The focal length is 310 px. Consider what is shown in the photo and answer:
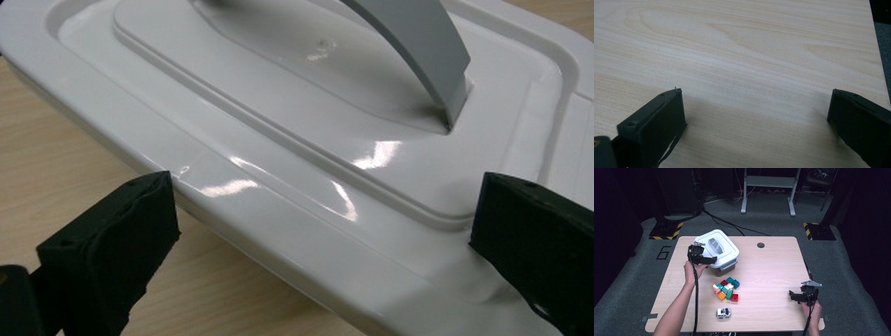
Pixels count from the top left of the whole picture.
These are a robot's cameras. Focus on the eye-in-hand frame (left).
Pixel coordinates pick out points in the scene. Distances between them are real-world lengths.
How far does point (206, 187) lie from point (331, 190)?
0.137 ft

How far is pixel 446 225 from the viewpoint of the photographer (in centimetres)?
10.0

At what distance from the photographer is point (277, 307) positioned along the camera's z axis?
19.9 centimetres

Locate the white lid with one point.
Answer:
(295, 174)

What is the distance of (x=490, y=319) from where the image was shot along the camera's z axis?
81mm

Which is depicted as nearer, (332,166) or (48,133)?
(332,166)

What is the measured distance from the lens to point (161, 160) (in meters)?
0.10

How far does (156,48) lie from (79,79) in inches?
1.52

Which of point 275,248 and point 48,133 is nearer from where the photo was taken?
point 275,248

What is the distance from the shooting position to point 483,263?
0.305ft

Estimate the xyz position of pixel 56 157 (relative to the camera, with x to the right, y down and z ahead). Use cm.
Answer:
(-19.1, -0.9, 24.0)

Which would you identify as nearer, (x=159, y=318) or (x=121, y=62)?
(x=121, y=62)

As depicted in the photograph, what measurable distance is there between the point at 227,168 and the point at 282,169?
0.02 meters

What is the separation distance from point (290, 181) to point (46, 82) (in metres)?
0.10

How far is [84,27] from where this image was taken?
0.509ft

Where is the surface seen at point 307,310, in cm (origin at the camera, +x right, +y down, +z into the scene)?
(0.7, 9.3, 19.9)

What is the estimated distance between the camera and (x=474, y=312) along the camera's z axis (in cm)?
8.1

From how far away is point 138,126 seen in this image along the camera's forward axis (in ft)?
0.34

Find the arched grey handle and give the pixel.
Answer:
[422, 48]
